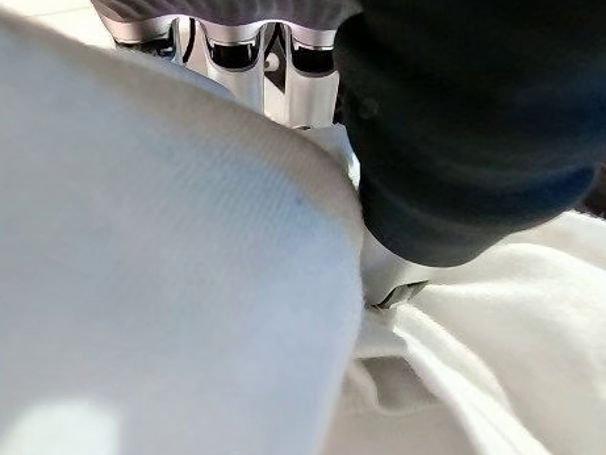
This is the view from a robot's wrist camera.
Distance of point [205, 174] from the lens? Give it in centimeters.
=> Estimated at 7.9 centimeters.
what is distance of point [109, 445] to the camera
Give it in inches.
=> Its depth is about 2.7 inches.
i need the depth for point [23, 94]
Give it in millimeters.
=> Around 70 millimeters.
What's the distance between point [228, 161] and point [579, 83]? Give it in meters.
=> I'd say 0.056 meters.
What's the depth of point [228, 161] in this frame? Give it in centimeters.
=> Somewhere near 8.1 centimeters.
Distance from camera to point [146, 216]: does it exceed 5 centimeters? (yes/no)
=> Yes.
